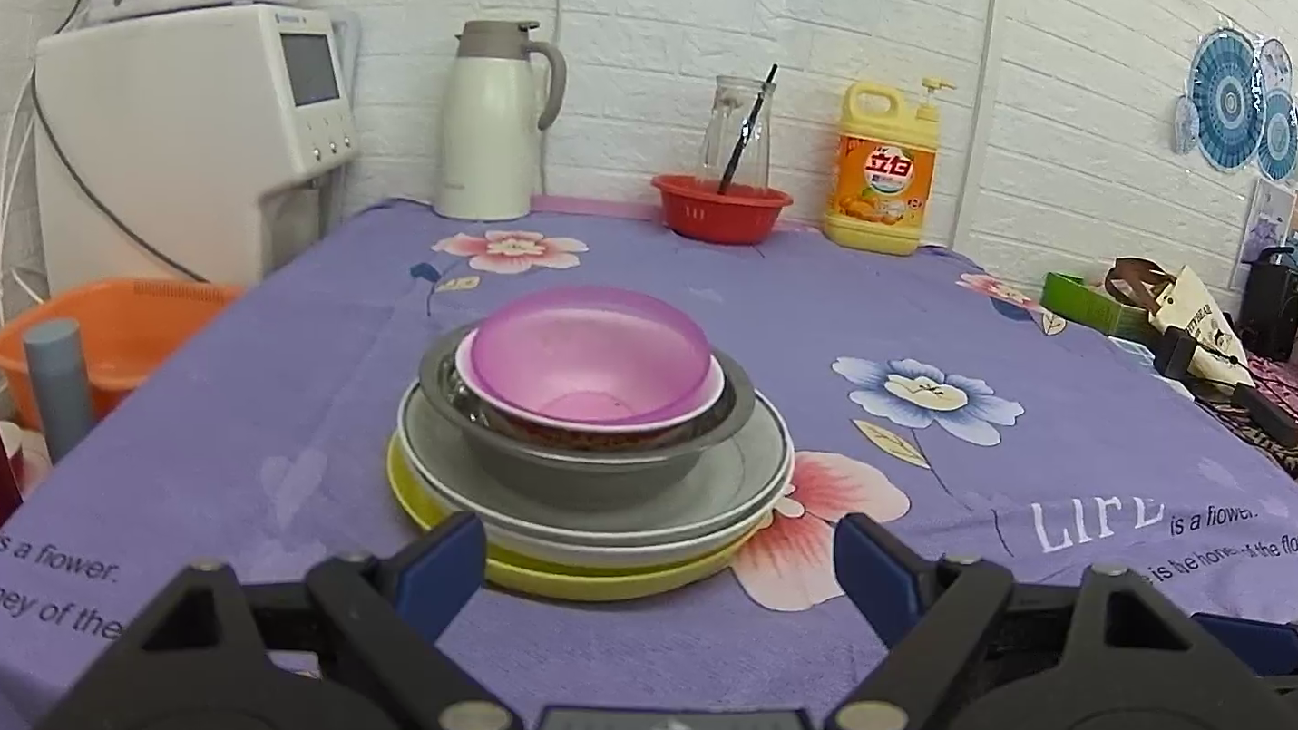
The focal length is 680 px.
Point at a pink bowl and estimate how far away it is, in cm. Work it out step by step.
Location: (591, 358)
Endpoints: (468, 354), (711, 359)
Span in the image = sqrt((711 - 468)**2 + (359 - 354)**2) = 243 px
Real span ~ 10.3 cm
Depth = focal length * real span / span in the image = 680 * 10.3 / 243 = 28.8 cm
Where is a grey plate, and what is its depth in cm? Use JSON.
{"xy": [746, 472], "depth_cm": 27.9}
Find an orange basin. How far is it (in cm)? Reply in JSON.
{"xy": [112, 326], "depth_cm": 63.8}
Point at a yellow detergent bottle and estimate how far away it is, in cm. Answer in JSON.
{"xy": [883, 170], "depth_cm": 87.4}
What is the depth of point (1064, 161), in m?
1.017
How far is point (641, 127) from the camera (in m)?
0.924
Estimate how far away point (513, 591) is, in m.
0.239
